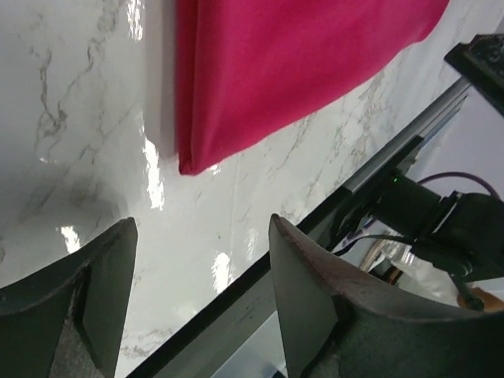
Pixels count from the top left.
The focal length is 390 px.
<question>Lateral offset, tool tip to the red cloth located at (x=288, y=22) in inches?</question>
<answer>right: 1.3</answer>
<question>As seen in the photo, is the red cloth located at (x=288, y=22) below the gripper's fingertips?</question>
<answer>no</answer>
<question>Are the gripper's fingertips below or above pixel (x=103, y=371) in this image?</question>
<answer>above</answer>
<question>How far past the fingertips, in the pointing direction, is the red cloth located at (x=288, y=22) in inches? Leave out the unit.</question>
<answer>2.1</answer>
